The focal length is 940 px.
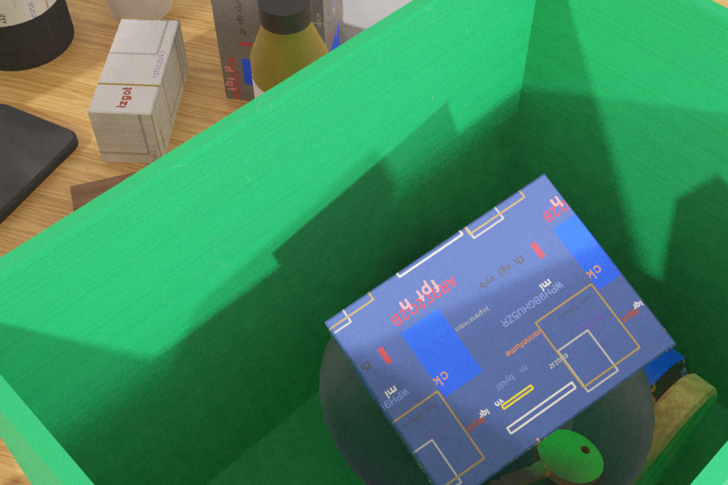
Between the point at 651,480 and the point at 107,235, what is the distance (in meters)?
0.277

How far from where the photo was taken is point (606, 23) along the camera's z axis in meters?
0.413

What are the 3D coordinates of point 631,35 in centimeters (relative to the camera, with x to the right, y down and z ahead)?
(11.6, -9.0, 40.7)

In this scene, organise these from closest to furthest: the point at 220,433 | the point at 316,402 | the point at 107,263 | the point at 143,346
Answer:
1. the point at 107,263
2. the point at 143,346
3. the point at 220,433
4. the point at 316,402

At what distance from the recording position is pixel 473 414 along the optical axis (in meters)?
0.331

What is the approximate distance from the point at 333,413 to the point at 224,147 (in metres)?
0.120

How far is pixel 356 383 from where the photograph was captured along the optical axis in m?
0.398

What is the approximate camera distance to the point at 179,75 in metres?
0.656

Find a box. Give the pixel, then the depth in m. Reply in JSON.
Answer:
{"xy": [139, 91], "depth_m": 0.602}

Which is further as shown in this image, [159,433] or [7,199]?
[7,199]

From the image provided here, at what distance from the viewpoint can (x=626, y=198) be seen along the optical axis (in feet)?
1.534

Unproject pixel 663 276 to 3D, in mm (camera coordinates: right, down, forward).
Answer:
(154, 17, 479)

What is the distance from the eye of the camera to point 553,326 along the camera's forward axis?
33.8 centimetres

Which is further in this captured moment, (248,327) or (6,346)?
(248,327)

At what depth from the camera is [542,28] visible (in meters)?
0.444

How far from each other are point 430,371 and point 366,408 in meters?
0.064

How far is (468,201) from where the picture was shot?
0.511 meters

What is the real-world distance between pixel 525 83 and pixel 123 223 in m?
0.239
